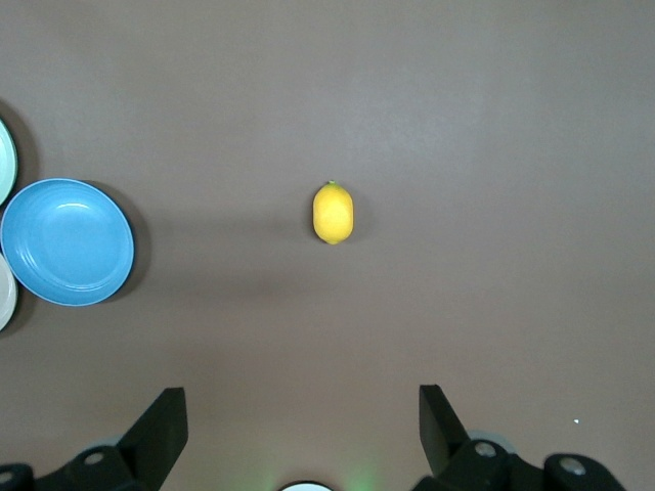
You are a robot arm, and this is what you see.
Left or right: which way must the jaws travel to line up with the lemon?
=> Right
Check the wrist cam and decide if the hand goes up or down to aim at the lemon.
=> Up
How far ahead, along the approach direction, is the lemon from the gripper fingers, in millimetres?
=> 400 millimeters
